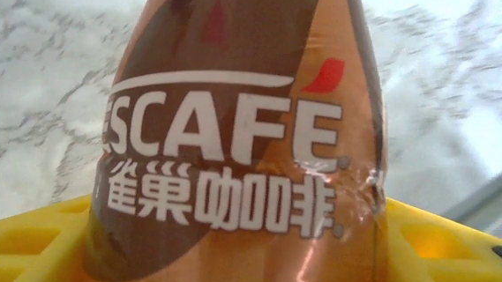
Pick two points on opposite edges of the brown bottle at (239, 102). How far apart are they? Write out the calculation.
True span ≈ 5.5 cm
Edges: (108, 102), (382, 102)
Span in the image = 382 − 108 = 274 px
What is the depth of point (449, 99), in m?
0.173
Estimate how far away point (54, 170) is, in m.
0.105
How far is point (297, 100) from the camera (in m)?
0.060
